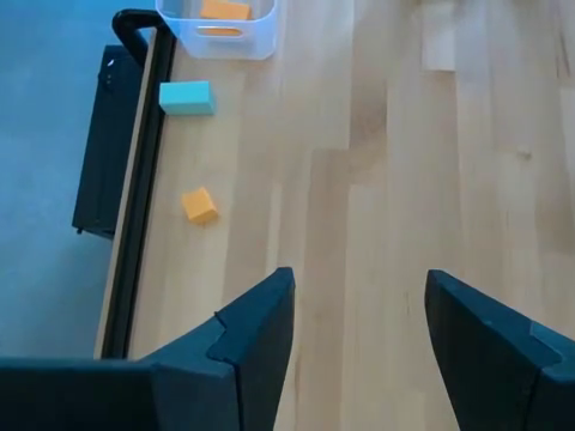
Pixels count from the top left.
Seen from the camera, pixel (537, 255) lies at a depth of 44.1 centimetres.
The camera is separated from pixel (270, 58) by 54.6 centimetres.
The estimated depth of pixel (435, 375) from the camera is 41.9 centimetres.
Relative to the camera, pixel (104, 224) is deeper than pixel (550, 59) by 37.1 centimetres.
